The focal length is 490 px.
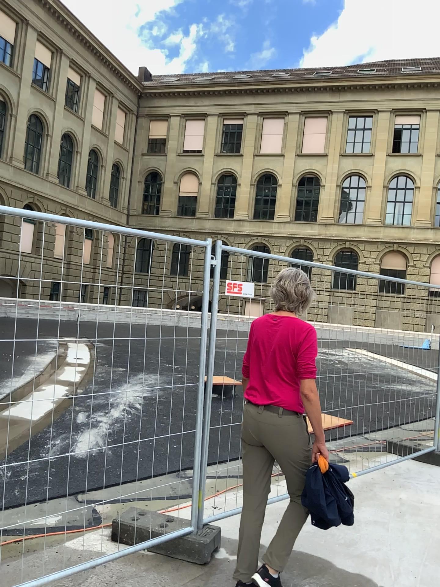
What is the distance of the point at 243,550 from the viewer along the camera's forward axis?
8.44 feet

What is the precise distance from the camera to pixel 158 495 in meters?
3.89

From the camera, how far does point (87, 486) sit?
150 inches

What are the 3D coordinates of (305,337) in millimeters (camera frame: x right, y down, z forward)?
(436, 236, 2539)

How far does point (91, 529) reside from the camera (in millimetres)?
3242

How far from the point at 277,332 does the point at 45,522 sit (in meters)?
2.11

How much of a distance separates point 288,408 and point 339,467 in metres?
0.43

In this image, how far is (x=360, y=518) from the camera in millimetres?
3777

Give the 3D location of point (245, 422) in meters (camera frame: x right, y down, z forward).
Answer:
(0.13, 0.70, 2.64)

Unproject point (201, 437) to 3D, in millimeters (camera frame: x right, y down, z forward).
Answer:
(-121, 919, 3068)

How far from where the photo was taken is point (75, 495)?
12.3 ft

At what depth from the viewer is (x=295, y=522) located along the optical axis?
2648mm

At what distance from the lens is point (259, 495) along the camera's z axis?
8.84 ft

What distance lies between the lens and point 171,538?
3.00 metres
